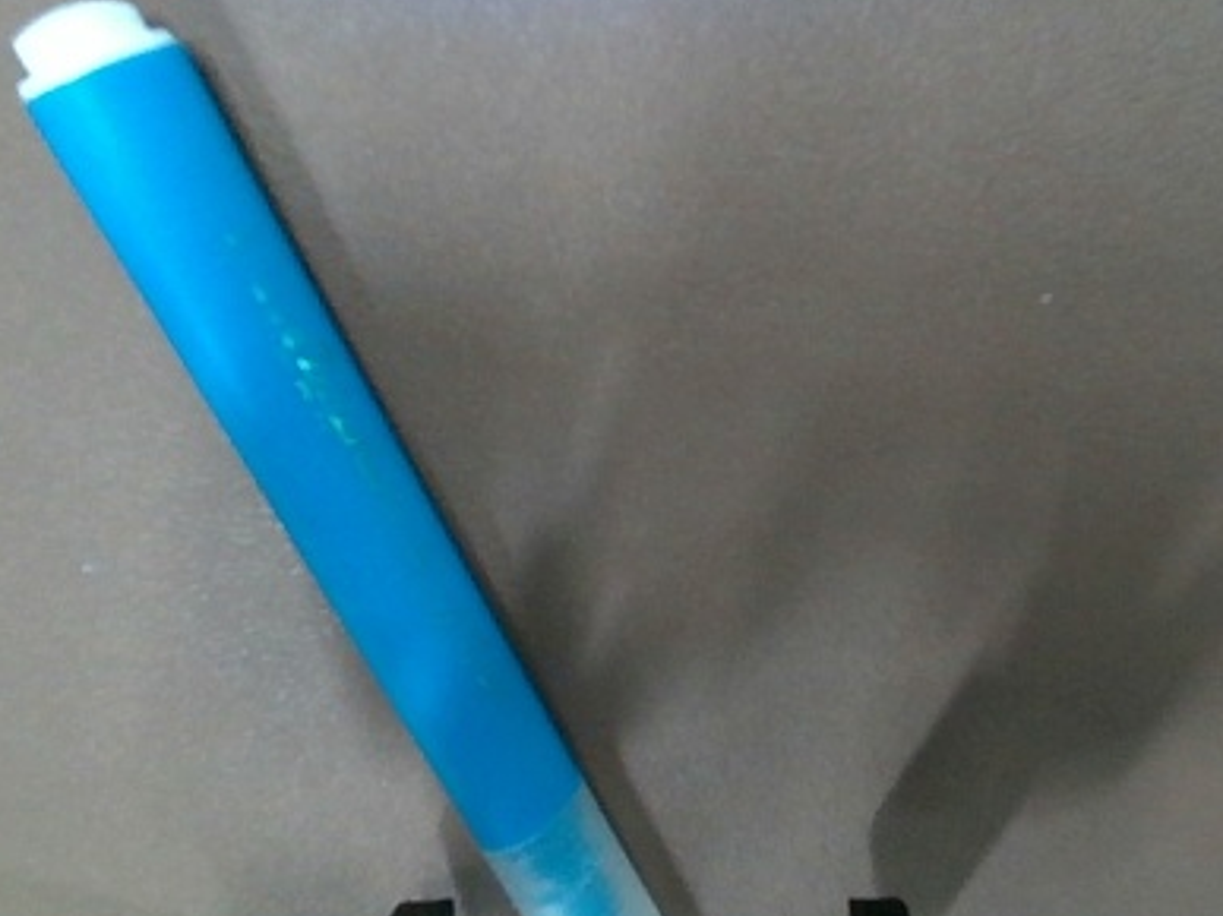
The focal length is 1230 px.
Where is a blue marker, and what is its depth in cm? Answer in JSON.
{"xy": [115, 96], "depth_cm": 10.8}
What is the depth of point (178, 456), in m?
0.135
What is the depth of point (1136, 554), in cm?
13.9
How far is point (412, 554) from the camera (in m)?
0.132
